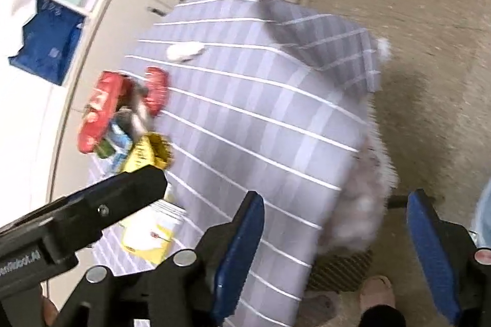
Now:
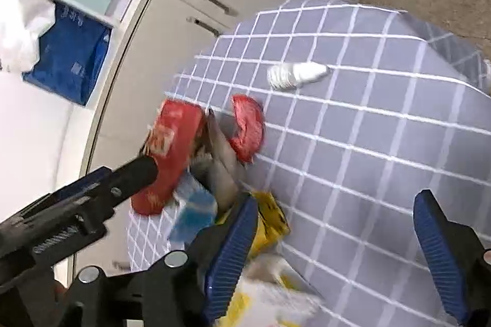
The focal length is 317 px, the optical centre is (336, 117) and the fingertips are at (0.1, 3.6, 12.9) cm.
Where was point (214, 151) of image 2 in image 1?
[133, 106]
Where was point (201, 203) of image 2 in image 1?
[120, 142]
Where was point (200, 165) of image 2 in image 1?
[123, 117]
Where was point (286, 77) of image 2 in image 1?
[181, 53]
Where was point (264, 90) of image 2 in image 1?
[171, 63]
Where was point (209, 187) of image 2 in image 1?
[128, 132]
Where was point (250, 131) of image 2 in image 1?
[157, 92]
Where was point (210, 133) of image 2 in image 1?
[132, 94]
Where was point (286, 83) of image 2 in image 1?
[180, 57]
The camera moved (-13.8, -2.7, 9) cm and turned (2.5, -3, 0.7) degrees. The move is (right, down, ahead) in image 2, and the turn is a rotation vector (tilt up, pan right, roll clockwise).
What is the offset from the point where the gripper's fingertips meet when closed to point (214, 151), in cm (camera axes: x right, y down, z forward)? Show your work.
Match in image 1: (133, 106)
Lens distortion: too large to triangulate
Estimated depth ~ 29.3 cm
Right of the camera ~ -11.9 cm
Down from the camera ~ 3.4 cm
From the fingertips = (right, down, depth) - fingertips = (-11.9, 3.4, 29.3) - (0.1, 3.6, 12.9) = (-12.0, -0.2, 16.4) cm
Between the fingers? no
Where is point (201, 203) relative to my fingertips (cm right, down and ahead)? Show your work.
Match in image 1: (120, 142)
Lens distortion: too large to triangulate
Estimated depth ~ 26.5 cm
Right of the camera ~ -12.4 cm
Down from the camera ~ 7.9 cm
From the fingertips = (right, down, depth) - fingertips = (-12.4, 7.9, 26.5) - (0.1, 3.6, 12.9) = (-12.5, 4.3, 13.6) cm
Between the fingers? no
